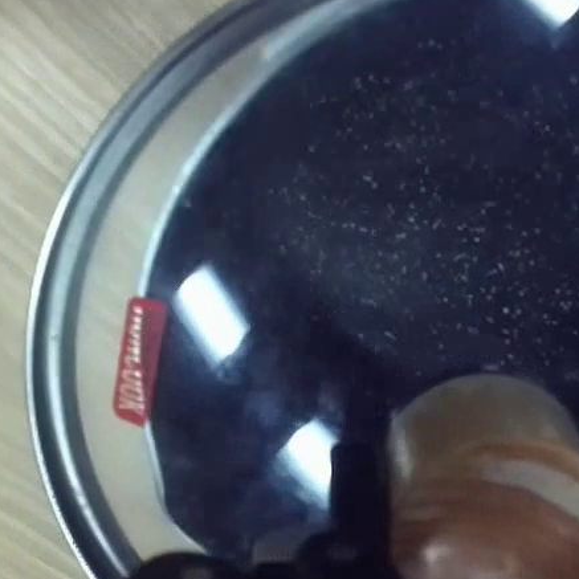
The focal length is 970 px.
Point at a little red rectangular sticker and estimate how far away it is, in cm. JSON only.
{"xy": [147, 312], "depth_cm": 17.9}
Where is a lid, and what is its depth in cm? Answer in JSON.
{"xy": [501, 153], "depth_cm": 17.3}
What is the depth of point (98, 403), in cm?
18.3
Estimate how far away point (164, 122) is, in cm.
16.9
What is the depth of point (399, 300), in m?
0.182
